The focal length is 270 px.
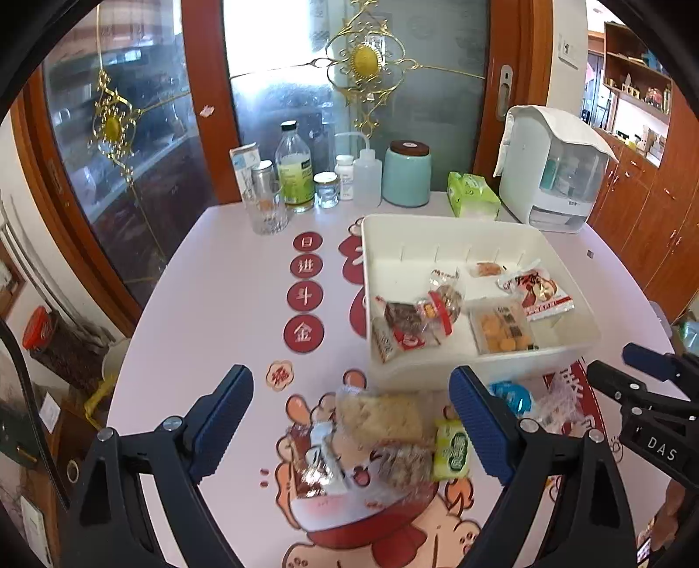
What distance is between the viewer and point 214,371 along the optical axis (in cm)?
31.6

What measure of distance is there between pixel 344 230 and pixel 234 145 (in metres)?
0.34

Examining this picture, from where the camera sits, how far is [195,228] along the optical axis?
55.3 centimetres

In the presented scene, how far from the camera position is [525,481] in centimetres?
4.4

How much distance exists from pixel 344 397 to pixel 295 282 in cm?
21.5

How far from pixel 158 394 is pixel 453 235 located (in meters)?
0.51

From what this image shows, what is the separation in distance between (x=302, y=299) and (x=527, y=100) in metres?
0.73

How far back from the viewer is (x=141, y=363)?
0.32m

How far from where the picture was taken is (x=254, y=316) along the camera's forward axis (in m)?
0.38

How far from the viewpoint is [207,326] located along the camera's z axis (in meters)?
0.37

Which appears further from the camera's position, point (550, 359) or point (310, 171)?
point (310, 171)

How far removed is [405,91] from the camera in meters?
0.47

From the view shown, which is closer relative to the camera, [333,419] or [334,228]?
[333,419]

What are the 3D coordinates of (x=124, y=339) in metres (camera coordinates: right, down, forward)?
(-1.108, 0.214, 0.978)

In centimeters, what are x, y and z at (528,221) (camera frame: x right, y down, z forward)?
(42.1, -17.5, 50.5)

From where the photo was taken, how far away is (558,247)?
0.49 m

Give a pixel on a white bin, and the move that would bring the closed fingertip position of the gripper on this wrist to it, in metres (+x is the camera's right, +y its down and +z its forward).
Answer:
[489,366], offset (0.145, 0.037, 0.110)

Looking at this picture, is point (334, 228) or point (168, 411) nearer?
point (168, 411)
